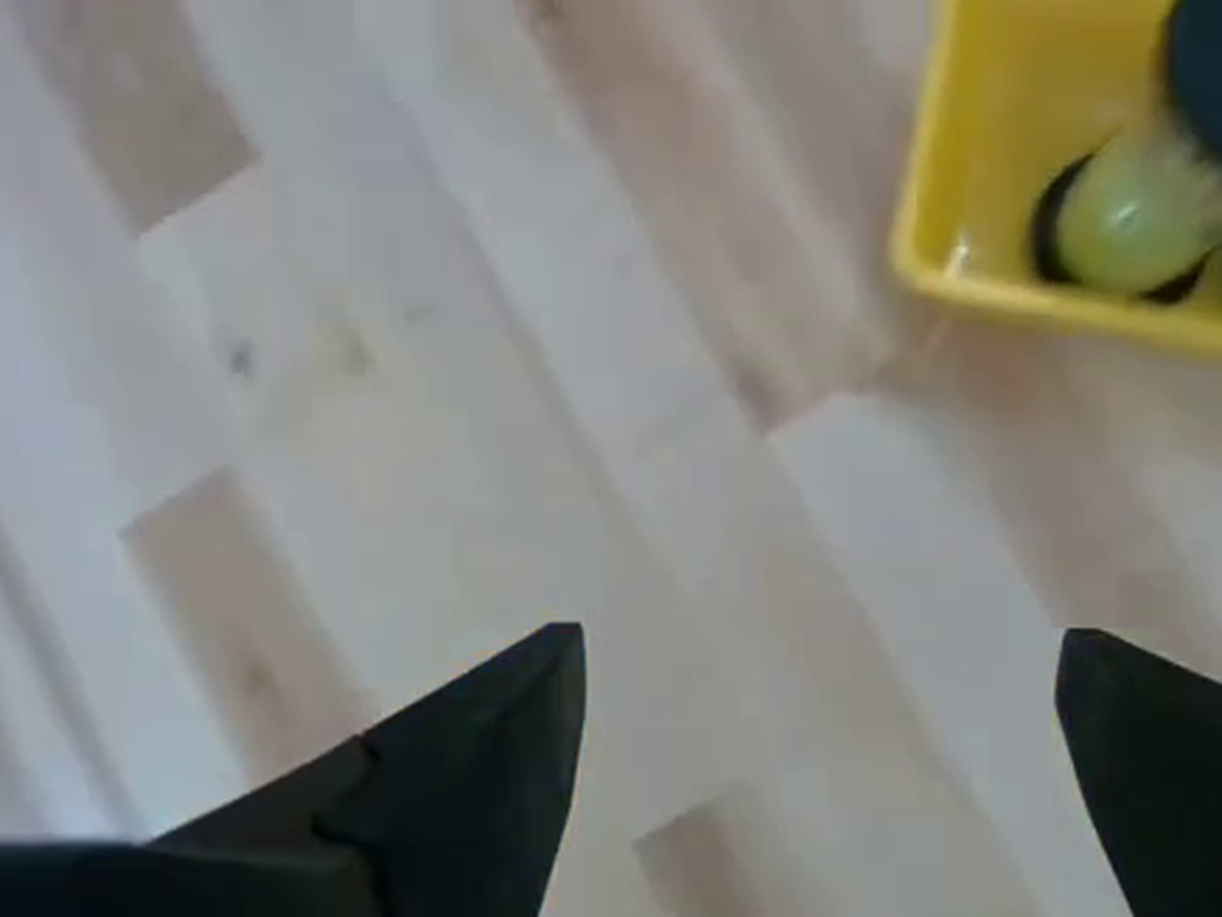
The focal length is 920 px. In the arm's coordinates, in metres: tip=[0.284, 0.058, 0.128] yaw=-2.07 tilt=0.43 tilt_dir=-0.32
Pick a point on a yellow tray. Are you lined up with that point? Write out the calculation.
Yellow tray: pixel (1038, 65)
Where the gripper would land: (821, 612)
Error right in the image ≈ 0.060 m
Error up in the image ≈ 0.150 m
Image right, in the arm's axes = (cos(yaw), sin(yaw)) = (cos(-2.07), sin(-2.07)) = (-0.479, -0.878)
Image up, in the arm's axes = (-sin(yaw), cos(yaw)) = (0.878, -0.479)
Move = error right × image right + error up × image up = 0.060 × (-0.479, -0.878) + 0.150 × (0.878, -0.479) = (0.103, -0.125) m
Target = tip + move = (0.284, 0.058) + (0.103, -0.125) = (0.387, -0.067) m
Distance to move = √(0.103² + (-0.125)²) = 0.162 m
Lined up (within 0.02 m)? 0.162 ≥ 0.02, so no
